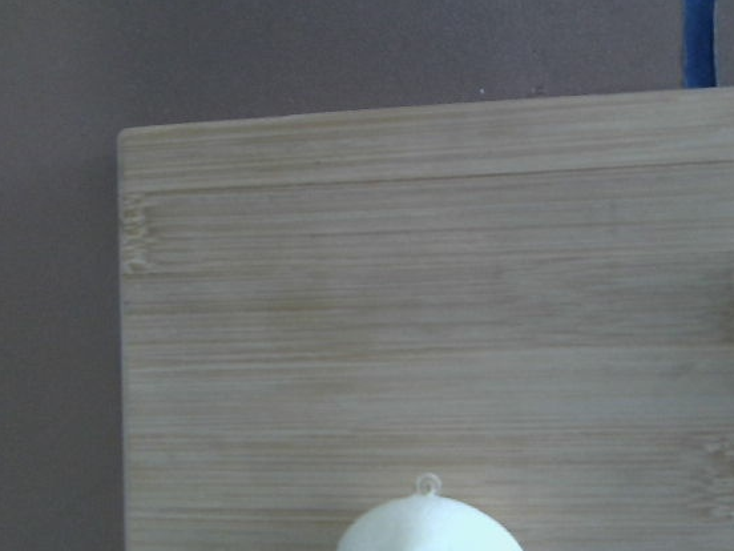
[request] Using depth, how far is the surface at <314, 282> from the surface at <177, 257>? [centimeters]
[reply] 4.0 cm
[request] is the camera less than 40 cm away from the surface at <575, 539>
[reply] yes
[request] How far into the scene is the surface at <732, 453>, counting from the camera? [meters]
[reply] 0.151 m
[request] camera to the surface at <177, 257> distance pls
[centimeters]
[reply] 17.3 cm
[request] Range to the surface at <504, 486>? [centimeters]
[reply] 15.9 cm
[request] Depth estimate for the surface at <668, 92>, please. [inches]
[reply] 6.2 in
